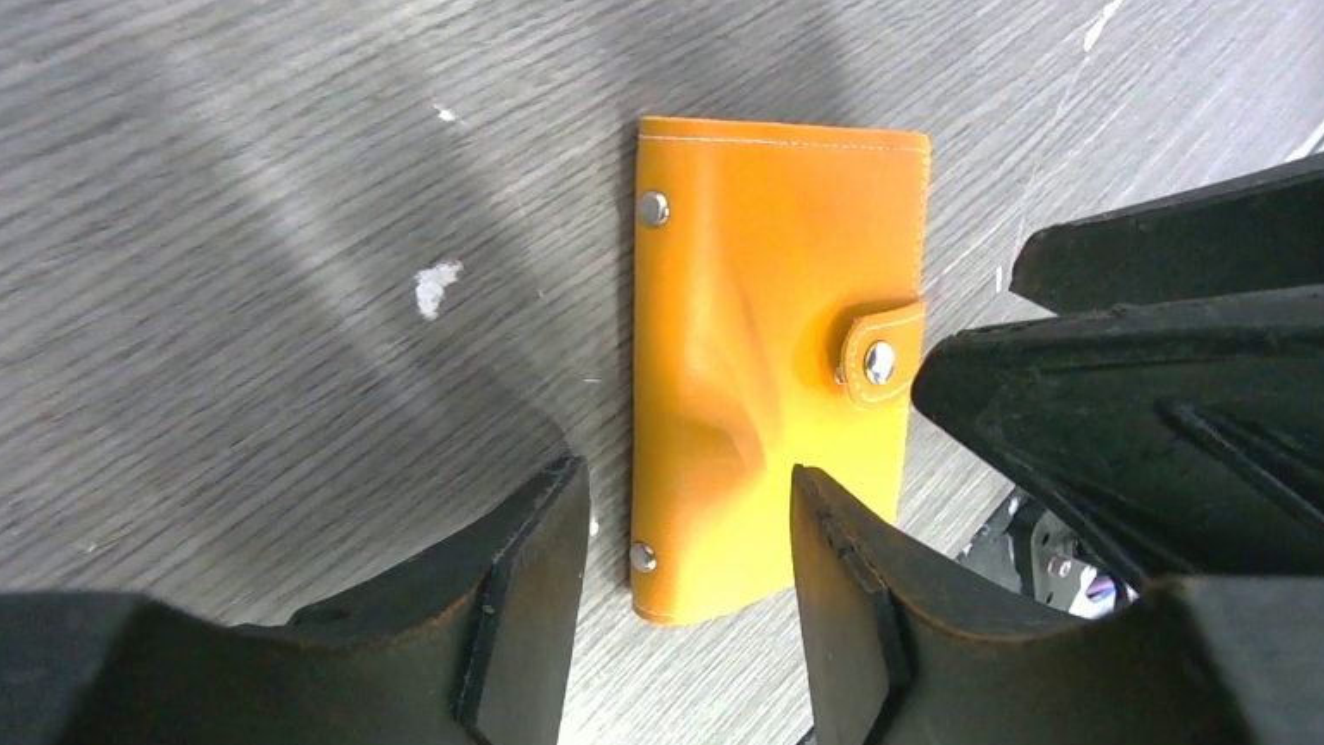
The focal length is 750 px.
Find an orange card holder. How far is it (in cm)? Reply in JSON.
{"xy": [781, 207], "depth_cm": 14.5}
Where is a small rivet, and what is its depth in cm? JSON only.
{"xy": [654, 211], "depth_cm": 13.7}
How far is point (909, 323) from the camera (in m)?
0.170
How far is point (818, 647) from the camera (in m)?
0.115
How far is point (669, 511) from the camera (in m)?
0.155
